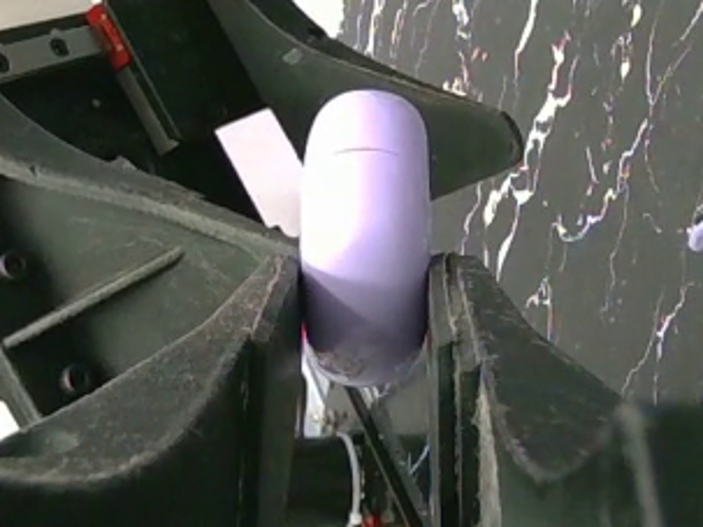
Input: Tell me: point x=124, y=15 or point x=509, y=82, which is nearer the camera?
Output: point x=124, y=15
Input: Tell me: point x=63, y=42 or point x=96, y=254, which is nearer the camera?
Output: point x=96, y=254
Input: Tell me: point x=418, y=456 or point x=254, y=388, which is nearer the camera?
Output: point x=254, y=388
